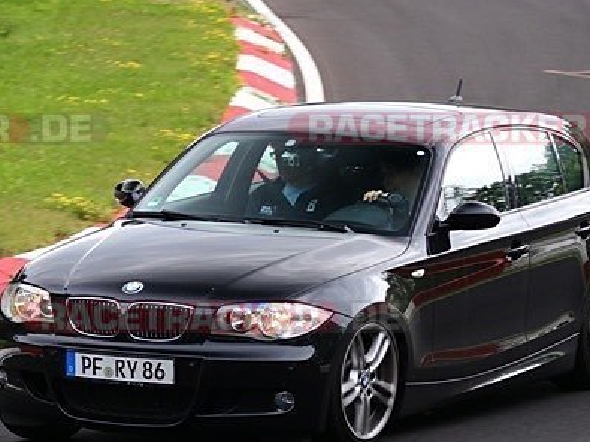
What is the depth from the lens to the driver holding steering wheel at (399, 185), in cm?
1717.2
